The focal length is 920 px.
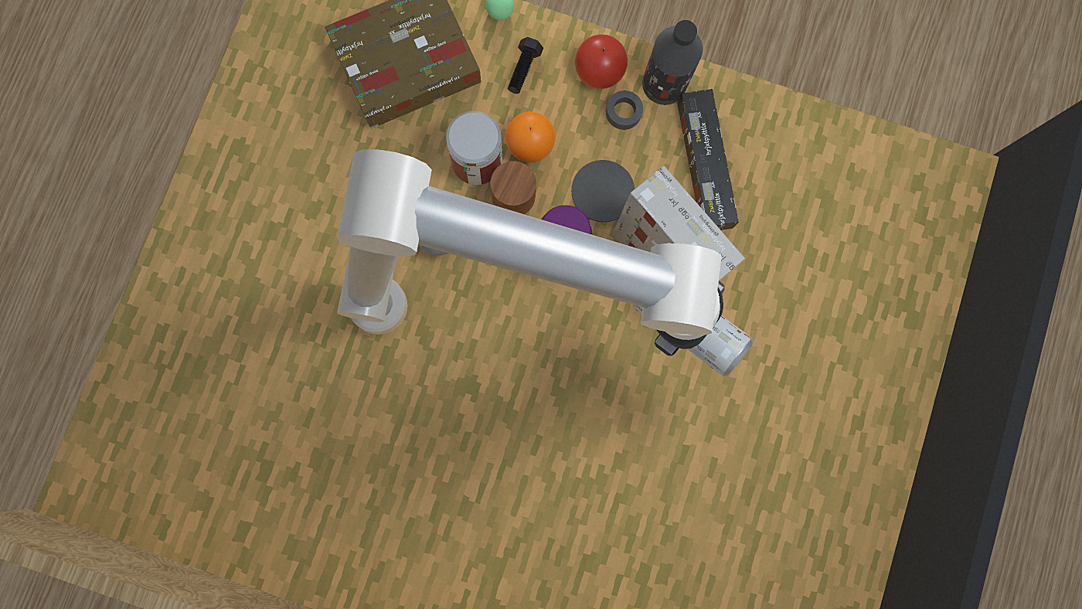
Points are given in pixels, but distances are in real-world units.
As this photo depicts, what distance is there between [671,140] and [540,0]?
89.9 cm

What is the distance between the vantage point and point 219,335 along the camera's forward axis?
4.246 ft

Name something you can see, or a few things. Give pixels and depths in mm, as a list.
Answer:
- cylinder (513, 187): 1274 mm

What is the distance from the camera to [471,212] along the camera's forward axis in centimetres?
71.1

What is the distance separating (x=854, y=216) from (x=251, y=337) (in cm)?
88.7

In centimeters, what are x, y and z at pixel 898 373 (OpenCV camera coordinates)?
(51.1, 9.9, 131.2)

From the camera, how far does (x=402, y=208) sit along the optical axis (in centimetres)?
68.5

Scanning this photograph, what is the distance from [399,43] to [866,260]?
0.745m

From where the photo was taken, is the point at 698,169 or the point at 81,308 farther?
the point at 81,308

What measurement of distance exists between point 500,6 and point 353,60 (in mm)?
228

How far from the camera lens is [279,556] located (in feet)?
4.098

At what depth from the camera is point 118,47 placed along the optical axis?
2063 millimetres

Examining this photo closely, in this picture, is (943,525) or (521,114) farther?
(521,114)

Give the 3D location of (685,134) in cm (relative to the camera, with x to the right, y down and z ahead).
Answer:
(21.2, -24.9, 134.1)

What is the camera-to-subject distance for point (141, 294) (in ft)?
4.267

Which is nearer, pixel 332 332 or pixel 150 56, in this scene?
pixel 332 332

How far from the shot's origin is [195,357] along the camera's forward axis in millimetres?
1289

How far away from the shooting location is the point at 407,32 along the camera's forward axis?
4.340 feet
